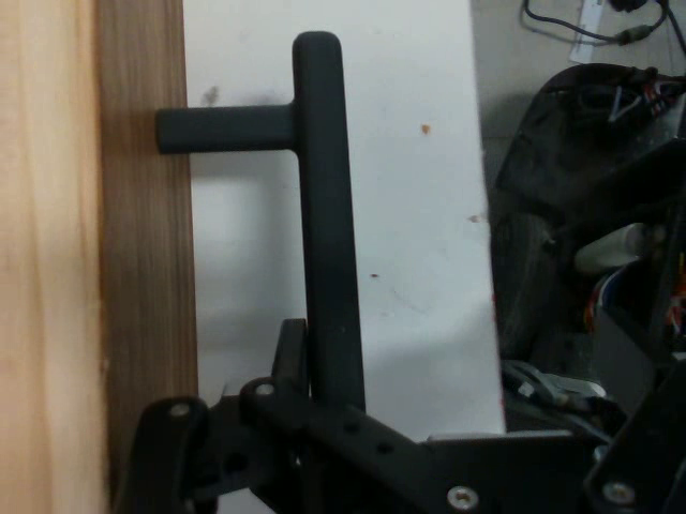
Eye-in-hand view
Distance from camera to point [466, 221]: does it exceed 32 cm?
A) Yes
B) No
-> B
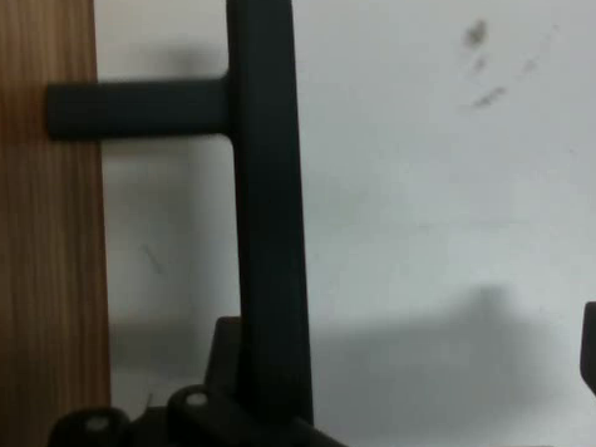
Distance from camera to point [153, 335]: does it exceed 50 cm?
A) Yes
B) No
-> B
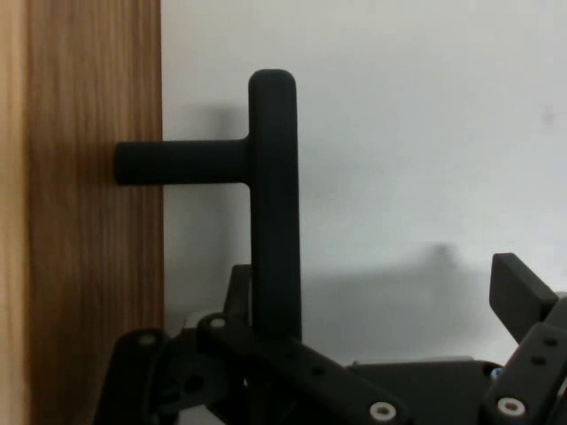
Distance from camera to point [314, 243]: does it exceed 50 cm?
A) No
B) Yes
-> A
